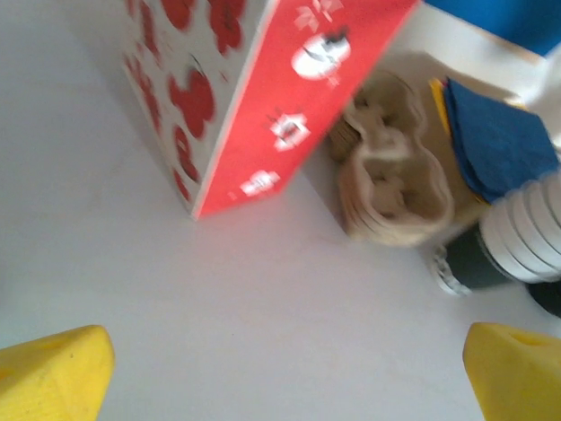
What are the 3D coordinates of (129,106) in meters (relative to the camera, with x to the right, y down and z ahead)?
(-0.167, -0.115, 0.390)

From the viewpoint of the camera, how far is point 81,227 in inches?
12.29

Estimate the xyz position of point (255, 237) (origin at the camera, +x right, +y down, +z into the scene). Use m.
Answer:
(-0.026, 0.028, 0.368)

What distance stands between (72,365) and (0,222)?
284 millimetres

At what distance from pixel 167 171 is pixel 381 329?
0.916 ft

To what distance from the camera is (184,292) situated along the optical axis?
12.49 inches

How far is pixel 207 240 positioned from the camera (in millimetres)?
349

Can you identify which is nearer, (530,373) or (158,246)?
(530,373)

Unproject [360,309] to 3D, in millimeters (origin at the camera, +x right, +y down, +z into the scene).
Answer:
(84, 104, 372)

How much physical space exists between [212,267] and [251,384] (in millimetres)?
110

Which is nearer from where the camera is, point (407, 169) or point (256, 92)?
point (256, 92)

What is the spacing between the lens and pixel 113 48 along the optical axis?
0.421 meters

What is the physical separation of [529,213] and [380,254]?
15.5 cm

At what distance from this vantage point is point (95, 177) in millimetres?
338

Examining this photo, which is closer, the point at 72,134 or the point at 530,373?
the point at 530,373

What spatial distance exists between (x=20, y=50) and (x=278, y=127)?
1.040 ft

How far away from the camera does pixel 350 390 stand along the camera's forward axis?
12.90 inches

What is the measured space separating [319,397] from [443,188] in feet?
0.790

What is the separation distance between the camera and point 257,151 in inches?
11.06

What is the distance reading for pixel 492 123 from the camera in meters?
0.515

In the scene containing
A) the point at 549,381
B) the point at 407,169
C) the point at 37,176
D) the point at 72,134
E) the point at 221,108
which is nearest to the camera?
the point at 549,381

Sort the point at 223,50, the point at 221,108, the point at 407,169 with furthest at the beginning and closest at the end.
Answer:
1. the point at 407,169
2. the point at 221,108
3. the point at 223,50

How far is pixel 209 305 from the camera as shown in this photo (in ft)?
1.049
